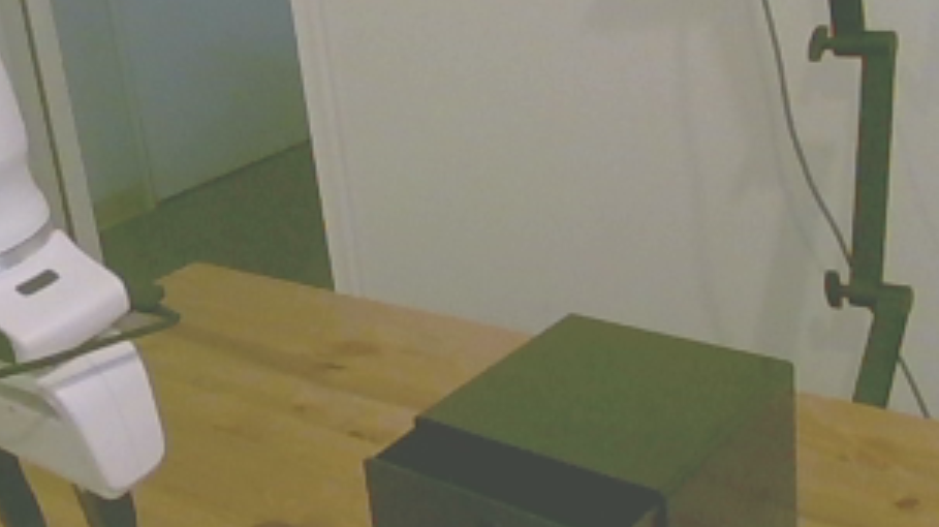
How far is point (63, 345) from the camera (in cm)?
58.1
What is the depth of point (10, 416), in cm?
64.4
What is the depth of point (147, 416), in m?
0.608
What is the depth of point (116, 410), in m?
0.595
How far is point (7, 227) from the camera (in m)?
0.604
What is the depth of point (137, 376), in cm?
60.5
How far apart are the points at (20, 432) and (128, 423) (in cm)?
8.1
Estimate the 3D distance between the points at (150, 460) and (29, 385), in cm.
7.3
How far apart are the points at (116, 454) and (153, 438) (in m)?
0.022
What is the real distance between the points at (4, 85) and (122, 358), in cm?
14.7
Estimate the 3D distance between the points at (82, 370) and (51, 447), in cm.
6.5
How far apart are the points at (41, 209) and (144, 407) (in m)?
0.114
